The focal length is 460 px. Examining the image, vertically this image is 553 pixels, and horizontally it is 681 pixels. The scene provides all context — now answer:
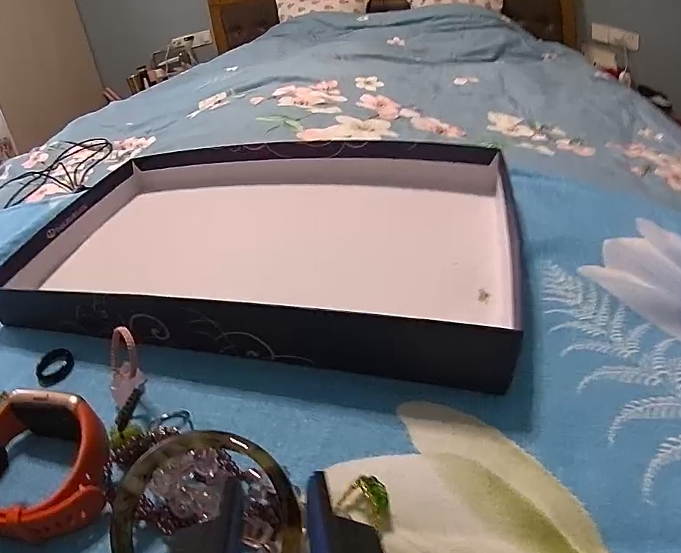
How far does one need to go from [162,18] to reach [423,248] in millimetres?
2735

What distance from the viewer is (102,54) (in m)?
2.438

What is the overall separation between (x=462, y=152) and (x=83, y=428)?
279mm

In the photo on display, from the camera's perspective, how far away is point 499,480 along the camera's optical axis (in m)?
0.133

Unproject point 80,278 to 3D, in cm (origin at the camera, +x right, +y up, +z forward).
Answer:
(-16.9, 0.6, 26.5)

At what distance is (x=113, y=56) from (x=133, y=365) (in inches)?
119.33

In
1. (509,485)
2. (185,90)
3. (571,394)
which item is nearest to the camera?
(509,485)

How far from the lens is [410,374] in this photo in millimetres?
171

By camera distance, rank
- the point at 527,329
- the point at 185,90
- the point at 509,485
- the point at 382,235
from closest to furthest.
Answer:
the point at 509,485 < the point at 527,329 < the point at 382,235 < the point at 185,90

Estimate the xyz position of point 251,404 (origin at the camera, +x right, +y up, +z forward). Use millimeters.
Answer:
(-35, -50, 169)

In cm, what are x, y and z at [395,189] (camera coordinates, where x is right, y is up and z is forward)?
(3.9, 6.2, 31.4)

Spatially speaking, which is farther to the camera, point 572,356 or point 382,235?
point 382,235

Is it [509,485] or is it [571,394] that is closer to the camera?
[509,485]

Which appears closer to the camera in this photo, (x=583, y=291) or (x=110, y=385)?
(x=110, y=385)

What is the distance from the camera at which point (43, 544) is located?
0.117m

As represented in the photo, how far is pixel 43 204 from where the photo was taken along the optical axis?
413 mm

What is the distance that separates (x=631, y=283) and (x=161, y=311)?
0.787ft

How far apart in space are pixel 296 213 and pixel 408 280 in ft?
0.336

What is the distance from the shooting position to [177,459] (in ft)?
0.413

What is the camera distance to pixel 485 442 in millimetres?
146

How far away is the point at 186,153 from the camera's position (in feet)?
1.147

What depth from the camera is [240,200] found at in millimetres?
322

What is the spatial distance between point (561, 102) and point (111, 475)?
3.592ft
